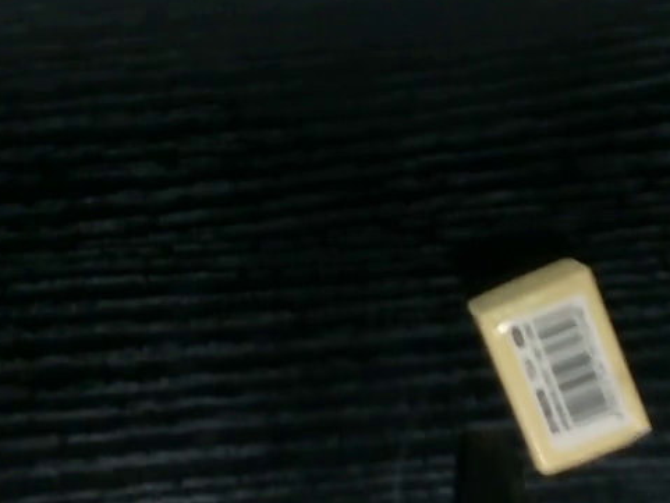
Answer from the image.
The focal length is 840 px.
**What's the depth of the eraser in this frame? Answer in inches. No need to be exact. Reply in plain English.**
It's roughly 6 inches from the lens.

